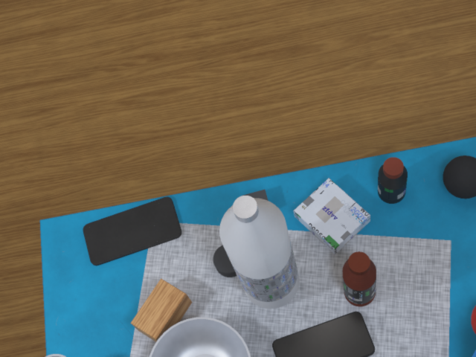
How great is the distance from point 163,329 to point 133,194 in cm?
105.6

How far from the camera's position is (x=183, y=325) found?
1.245 meters

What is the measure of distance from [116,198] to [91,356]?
1013 mm

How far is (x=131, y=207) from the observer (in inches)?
54.44

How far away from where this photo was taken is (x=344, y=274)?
1176 mm

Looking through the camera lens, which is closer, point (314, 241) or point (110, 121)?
point (314, 241)

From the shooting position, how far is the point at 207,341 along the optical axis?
4.141ft

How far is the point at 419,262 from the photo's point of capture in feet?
4.191

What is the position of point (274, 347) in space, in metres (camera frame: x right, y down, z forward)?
(0.054, 0.252, 1.247)

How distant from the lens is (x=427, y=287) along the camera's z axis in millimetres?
1260

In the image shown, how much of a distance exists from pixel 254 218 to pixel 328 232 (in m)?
0.294

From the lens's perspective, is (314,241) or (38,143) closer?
(314,241)

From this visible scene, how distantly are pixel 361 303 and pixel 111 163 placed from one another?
1.223m

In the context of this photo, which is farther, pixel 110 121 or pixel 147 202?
pixel 110 121

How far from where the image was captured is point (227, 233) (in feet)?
3.495

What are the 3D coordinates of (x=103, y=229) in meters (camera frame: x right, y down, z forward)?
(-0.220, 0.083, 1.364)

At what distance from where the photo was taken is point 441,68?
2.296 meters
